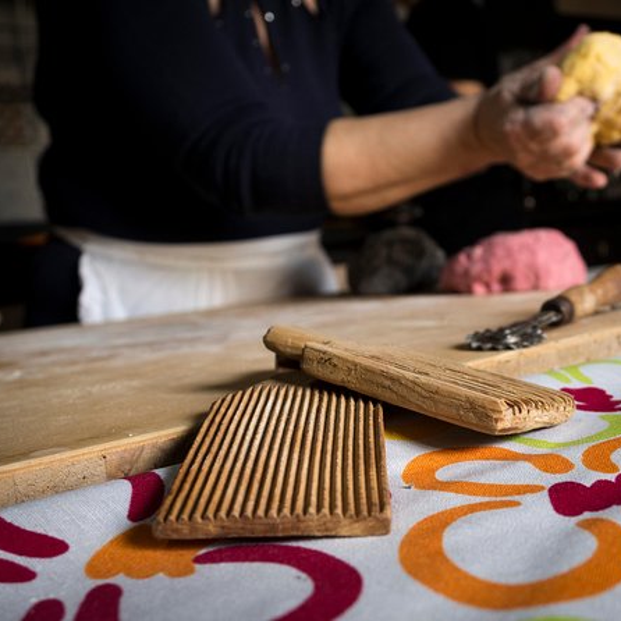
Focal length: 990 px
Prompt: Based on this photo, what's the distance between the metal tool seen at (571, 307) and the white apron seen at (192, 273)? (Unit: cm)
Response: roughly 56.9 centimetres

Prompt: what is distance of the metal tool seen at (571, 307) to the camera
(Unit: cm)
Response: roughly 71.7 centimetres

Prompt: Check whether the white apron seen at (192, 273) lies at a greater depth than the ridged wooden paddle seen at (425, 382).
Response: yes

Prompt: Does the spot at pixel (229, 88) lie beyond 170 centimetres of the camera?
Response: no

